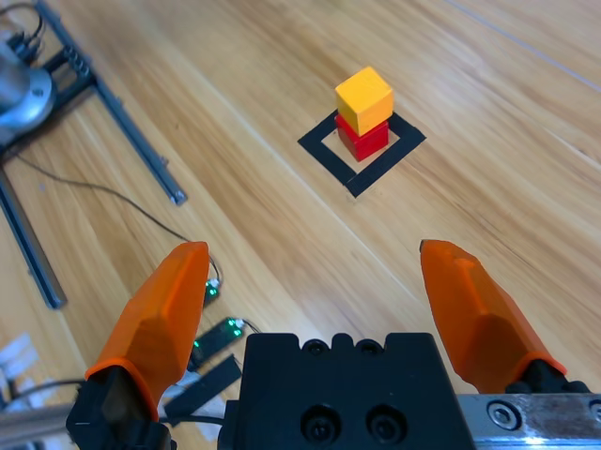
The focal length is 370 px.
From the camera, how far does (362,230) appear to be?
0.381 m

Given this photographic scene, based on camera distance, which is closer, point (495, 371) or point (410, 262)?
point (495, 371)

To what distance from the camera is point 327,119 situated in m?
0.432

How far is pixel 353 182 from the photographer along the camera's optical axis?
400 millimetres

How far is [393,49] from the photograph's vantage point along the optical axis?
44.2 cm

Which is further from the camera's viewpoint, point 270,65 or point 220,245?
point 270,65

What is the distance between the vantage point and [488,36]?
0.419 meters

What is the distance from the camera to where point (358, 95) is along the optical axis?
0.339 metres

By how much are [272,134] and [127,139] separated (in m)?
0.204

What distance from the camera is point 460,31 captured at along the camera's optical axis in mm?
429

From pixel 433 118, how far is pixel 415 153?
46mm

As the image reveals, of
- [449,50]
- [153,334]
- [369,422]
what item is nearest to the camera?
[369,422]

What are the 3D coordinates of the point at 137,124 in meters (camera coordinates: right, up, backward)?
(-0.220, 0.147, -0.495)

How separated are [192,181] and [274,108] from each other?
0.135 m

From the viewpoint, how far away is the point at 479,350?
0.344ft

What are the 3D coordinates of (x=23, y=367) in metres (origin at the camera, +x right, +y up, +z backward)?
(-0.320, -0.155, -0.419)

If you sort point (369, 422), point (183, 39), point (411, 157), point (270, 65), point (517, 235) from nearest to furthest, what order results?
point (369, 422) → point (517, 235) → point (411, 157) → point (270, 65) → point (183, 39)

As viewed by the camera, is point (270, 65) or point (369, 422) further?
point (270, 65)

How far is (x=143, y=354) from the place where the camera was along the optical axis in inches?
3.63

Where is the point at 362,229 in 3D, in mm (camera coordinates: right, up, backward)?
(64, 4, -382)

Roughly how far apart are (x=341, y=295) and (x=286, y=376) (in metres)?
0.297

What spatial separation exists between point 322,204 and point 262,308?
12.7 cm

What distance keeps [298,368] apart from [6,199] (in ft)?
1.908
